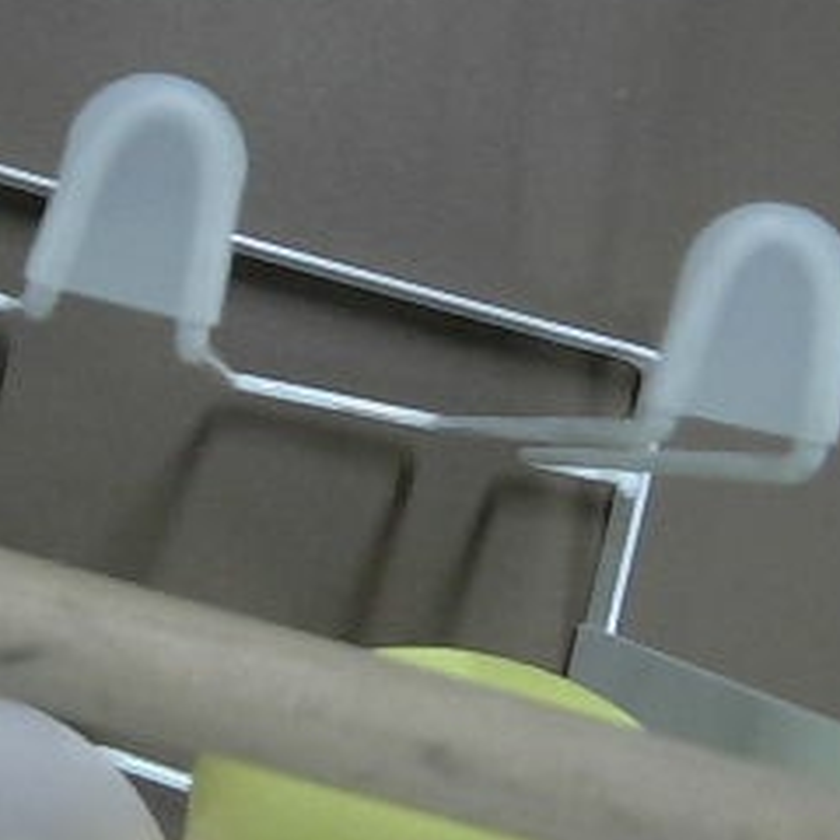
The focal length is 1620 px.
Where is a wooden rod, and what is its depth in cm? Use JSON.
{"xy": [169, 673], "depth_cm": 15.0}
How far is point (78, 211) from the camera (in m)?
0.167
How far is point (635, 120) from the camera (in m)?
0.338
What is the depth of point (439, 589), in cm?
32.7
